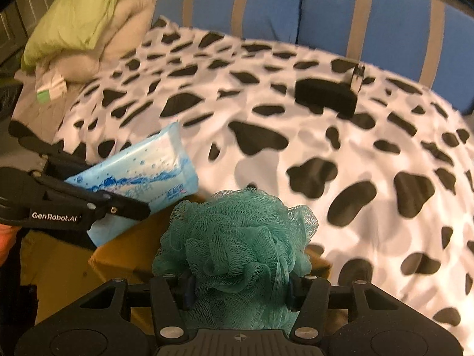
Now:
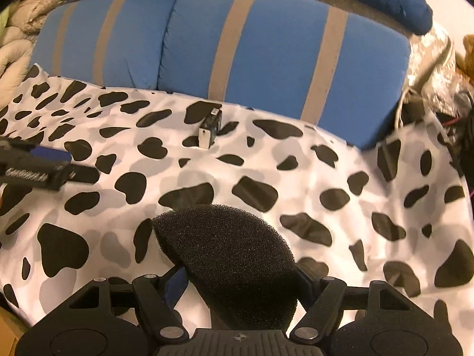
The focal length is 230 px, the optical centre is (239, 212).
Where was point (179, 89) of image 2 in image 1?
[319, 45]
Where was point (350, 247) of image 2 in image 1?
[464, 173]
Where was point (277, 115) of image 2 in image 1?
[402, 76]
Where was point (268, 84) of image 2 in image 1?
[394, 51]
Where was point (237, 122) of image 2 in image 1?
[374, 78]
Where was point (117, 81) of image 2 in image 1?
[258, 33]
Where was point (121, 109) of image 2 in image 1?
[273, 55]
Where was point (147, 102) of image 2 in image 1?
[294, 54]
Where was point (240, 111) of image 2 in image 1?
[374, 69]
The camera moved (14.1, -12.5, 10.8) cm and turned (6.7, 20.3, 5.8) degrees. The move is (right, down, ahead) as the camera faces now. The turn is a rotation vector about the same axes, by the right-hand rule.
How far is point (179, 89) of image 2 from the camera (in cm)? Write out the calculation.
Match in image 1: (319, 45)
Lens distortion: too large to triangulate
Estimated depth ≈ 50.9 cm
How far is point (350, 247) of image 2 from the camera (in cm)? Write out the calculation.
Match in image 1: (464, 173)
Lens distortion: too large to triangulate
Estimated depth ≈ 31.3 cm
